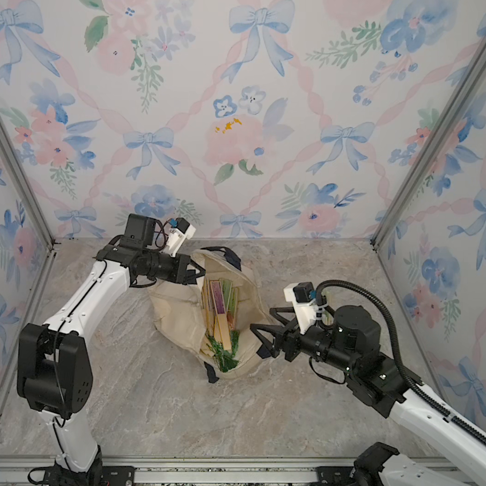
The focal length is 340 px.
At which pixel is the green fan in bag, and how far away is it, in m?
(226, 359), 0.922 m
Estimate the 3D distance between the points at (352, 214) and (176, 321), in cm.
73.2
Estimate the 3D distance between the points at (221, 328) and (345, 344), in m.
0.427
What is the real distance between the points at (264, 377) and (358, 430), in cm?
24.9
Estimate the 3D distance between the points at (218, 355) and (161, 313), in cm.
20.0
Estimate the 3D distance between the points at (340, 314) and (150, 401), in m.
0.532
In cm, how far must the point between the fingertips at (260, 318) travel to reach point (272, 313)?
3.8
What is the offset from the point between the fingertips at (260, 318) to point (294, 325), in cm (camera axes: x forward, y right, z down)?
-7.9, 4.9, 0.5
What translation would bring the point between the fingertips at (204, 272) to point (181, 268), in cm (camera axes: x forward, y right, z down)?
-8.7, -5.4, -0.8
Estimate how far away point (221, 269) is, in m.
0.836
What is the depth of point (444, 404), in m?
0.506
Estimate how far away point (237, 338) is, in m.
0.949
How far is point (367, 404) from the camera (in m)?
0.557
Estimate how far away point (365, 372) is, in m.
0.576
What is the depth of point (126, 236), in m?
0.705
